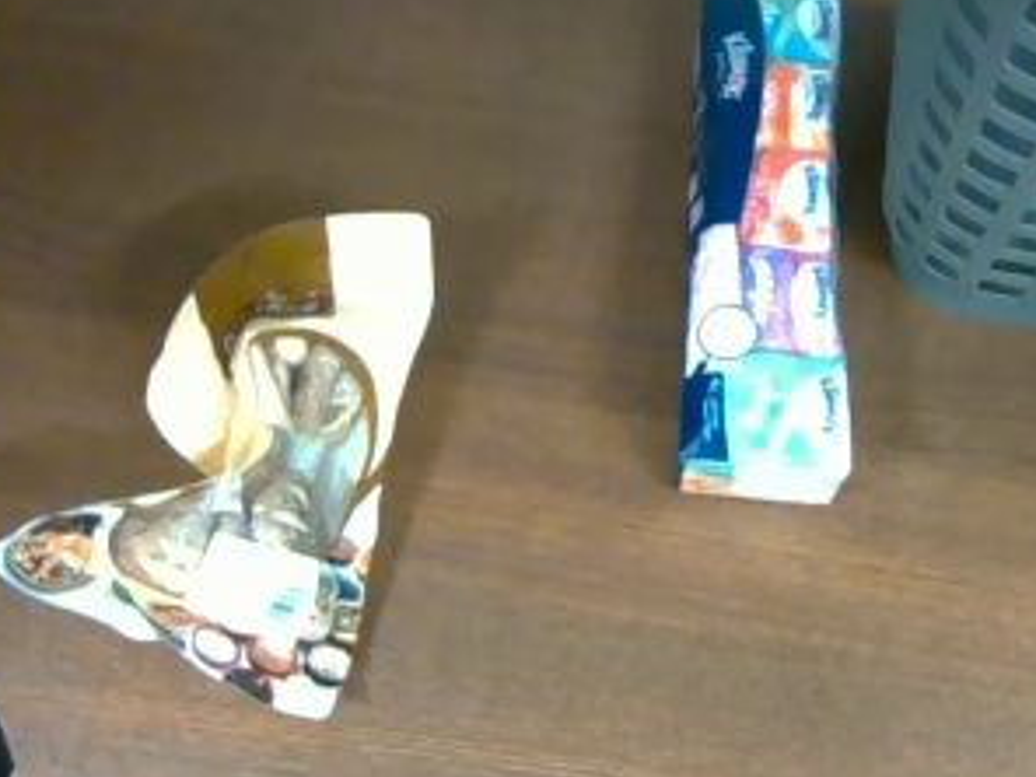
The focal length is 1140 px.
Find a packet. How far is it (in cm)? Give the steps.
Location: (215, 565)
Opposite edges: (156, 639), (349, 216)
Span in pixels = √((349 − 156)² + (639 − 216)²) = 465 px
Actual span ≈ 19.2 cm
Depth = focal length × actual span / span in pixels = 1140 × 19.2 / 465 = 47.1 cm
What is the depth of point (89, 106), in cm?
59.9
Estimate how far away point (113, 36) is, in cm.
62.1
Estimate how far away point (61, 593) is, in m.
0.444
